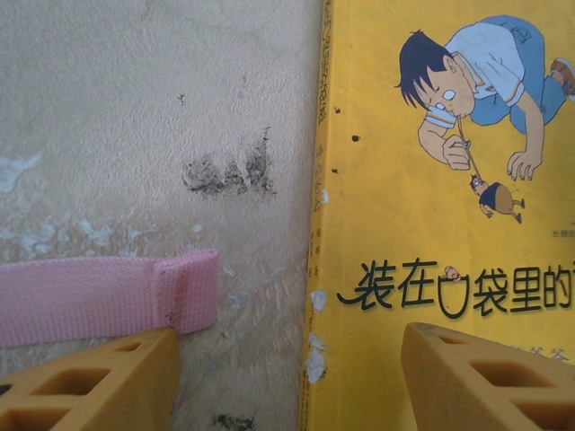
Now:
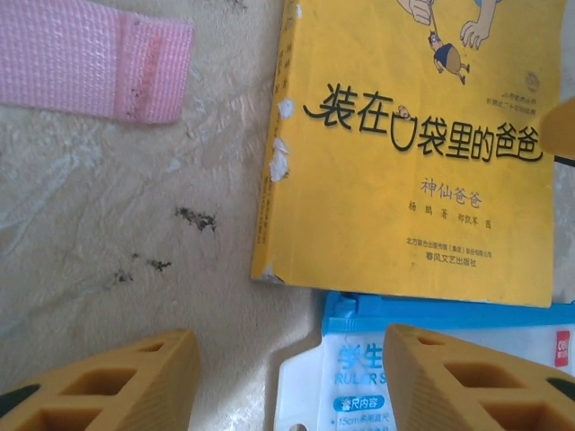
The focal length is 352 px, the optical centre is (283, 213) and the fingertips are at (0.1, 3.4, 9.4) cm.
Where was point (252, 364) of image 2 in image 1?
out of view
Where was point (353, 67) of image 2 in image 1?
[388, 239]
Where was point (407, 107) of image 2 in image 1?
[455, 266]
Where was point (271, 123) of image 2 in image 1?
[307, 310]
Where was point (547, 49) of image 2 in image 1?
out of view
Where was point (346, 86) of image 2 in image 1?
[382, 261]
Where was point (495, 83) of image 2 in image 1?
[560, 211]
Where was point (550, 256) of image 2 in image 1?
out of view
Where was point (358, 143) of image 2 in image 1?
[401, 321]
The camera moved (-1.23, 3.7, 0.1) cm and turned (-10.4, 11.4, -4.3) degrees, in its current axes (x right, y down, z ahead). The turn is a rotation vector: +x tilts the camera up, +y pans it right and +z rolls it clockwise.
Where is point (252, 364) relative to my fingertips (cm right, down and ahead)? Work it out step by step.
Match in image 1: out of view, so can't triangulate
Estimated depth ≈ 10.4 cm
Right of the camera = (x − centre x) × depth / focal length = (252 − 283) × 10.4 / 352 = -0.9 cm
Down from the camera = (y − centre y) × depth / focal length = (364 − 213) × 10.4 / 352 = 4.5 cm
Offset = (right, down, depth) − fingertips = (-0.9, 4.5, 10.4) − (0.1, 3.4, 9.4) = (-1.0, 1.1, 1.0) cm
Between the fingers? maybe
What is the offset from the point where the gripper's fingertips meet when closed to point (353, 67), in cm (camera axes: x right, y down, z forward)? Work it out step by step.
Match in image 1: (388, 239)
Lens distortion: small
With the camera's turn undone = (388, 239) rotated by (10.4, -11.4, 4.3) degrees = (315, 180)
Parallax in y = 180 − 67 = 113 px
Pixels from centre = 180 − 213 = -33 px
Depth = (focal length × move down − pixels from centre × move ahead) / parallax = (352 × 3.7 − (-33) × 0.1) / 113 = (1302.4 − (-3.3)) / 113 = 1305.7 / 113 = 11.6 cm
Right of the camera = (x − centre x) × depth / focal length = (353 − 283) × 11.6 / 352 = 2.3 cm
Down from the camera = (y − centre y) × depth / focal length = (67 − 213) × 11.6 / 352 = -4.8 cm
Offset = (right, down, depth) − fingertips = (2.3, -4.8, 11.6) − (0.1, 3.4, 9.4) = (2.2, -8.2, 2.2) cm
Between the fingers? no
